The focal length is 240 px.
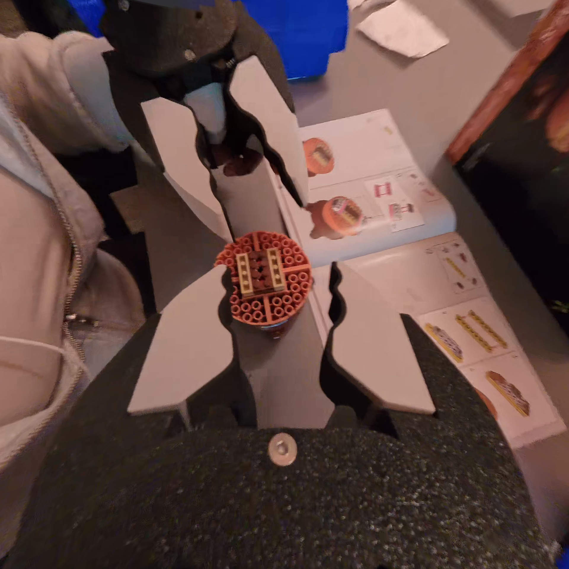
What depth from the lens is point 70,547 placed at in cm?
3.8

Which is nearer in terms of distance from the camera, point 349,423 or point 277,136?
point 349,423

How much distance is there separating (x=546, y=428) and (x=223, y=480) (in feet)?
0.960

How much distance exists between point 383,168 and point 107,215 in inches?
17.98

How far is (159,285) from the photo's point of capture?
24.6 cm

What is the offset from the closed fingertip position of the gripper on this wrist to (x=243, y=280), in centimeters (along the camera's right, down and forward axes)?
(-3.0, 0.7, 3.9)

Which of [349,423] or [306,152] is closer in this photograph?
[349,423]

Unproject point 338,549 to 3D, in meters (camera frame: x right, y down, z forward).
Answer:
(0.009, 0.042, 0.038)

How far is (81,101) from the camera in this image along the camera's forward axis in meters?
0.223

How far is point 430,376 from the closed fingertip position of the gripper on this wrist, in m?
0.094

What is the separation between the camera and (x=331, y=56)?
356mm

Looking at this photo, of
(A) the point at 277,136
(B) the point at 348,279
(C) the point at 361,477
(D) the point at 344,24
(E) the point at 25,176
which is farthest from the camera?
(D) the point at 344,24

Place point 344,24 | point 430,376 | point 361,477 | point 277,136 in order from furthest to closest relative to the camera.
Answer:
point 344,24, point 277,136, point 430,376, point 361,477

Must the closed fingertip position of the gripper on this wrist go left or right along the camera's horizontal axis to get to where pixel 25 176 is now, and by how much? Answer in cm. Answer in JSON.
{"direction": "left", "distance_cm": 18.3}

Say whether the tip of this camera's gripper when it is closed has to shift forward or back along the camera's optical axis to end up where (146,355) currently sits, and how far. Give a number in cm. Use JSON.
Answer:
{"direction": "back", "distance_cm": 6.9}

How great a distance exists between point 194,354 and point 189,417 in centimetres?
1.8

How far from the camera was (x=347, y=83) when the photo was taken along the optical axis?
33.8cm

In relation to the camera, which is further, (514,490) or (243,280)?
(243,280)

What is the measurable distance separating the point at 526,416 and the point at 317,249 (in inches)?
9.13

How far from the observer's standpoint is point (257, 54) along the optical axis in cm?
14.5

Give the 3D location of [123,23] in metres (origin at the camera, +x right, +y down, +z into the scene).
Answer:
(-0.090, -0.145, 0.133)

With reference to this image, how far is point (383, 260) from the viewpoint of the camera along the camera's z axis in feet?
0.826

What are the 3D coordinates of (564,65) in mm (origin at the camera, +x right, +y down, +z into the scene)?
(208, -163, 177)

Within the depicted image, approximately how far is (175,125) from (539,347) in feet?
1.140

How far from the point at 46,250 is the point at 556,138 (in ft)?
1.334

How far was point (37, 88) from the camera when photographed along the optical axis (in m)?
0.221

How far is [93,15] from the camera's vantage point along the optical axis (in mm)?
243
